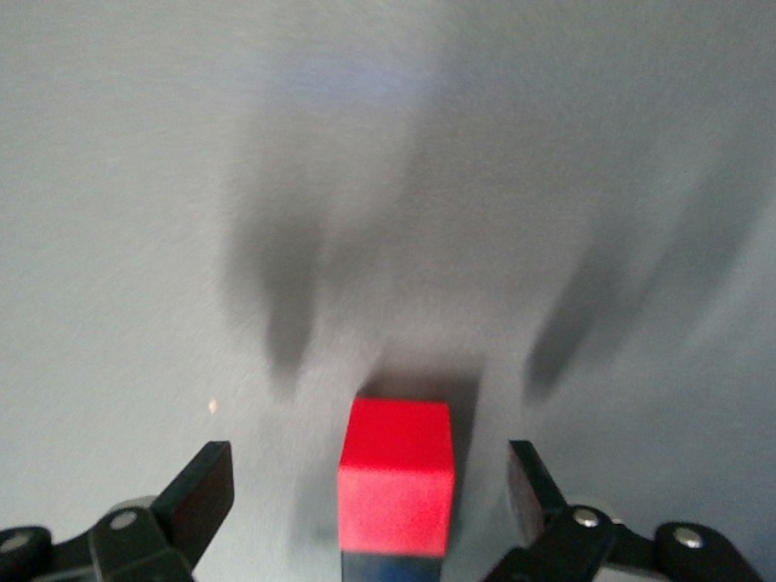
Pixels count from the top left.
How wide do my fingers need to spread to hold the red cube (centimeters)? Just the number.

3.4

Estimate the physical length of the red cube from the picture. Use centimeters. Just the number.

4.8

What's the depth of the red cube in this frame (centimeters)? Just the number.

13.6

